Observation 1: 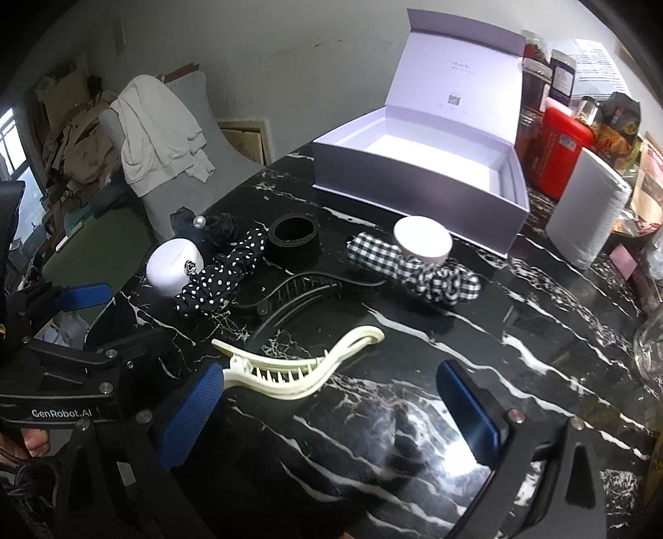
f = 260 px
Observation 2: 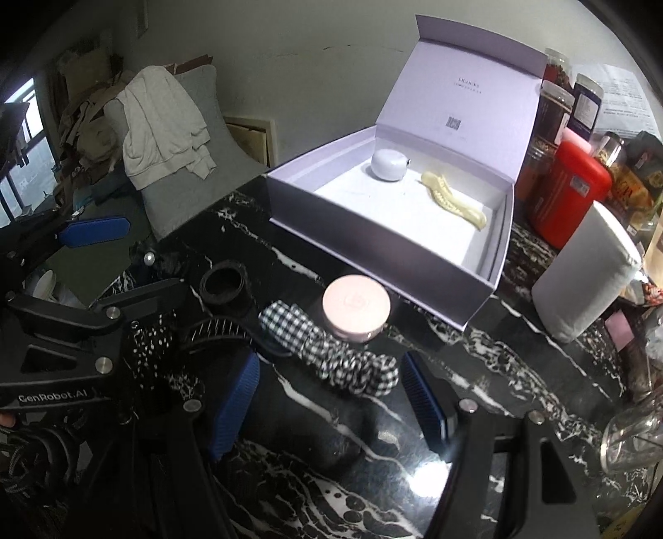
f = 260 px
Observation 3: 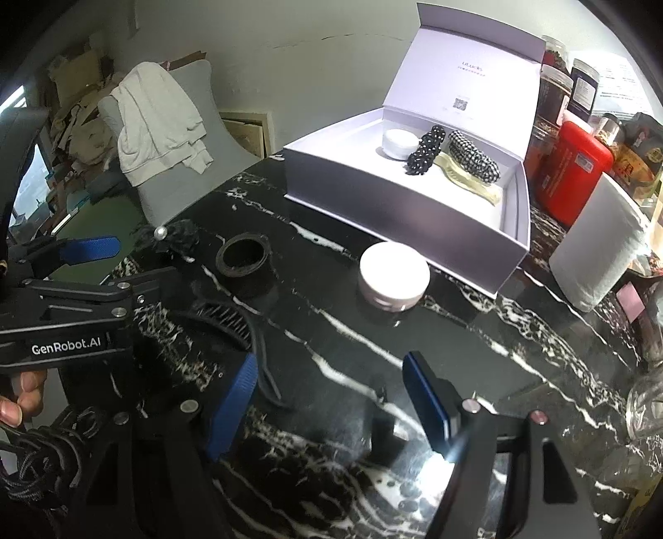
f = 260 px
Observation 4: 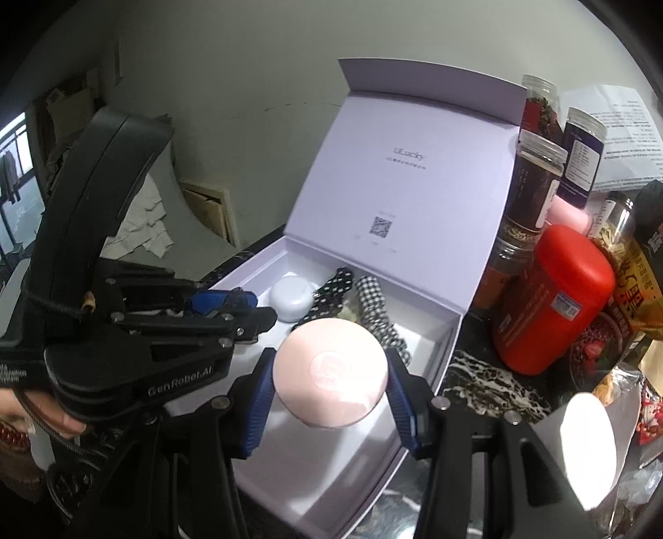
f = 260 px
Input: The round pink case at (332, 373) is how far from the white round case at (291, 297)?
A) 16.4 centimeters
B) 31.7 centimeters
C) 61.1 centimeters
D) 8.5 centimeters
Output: A)
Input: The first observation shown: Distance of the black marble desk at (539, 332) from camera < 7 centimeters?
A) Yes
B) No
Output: B)
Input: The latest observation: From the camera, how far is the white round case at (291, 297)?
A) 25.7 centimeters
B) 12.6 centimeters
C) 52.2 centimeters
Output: A)
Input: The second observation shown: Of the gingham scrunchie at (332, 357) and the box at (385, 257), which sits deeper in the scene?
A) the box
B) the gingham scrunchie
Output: A)
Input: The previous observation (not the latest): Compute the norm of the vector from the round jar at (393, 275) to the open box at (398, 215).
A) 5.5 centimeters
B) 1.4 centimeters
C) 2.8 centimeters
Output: A)
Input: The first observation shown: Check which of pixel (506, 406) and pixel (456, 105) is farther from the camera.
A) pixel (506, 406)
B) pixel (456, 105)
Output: B)
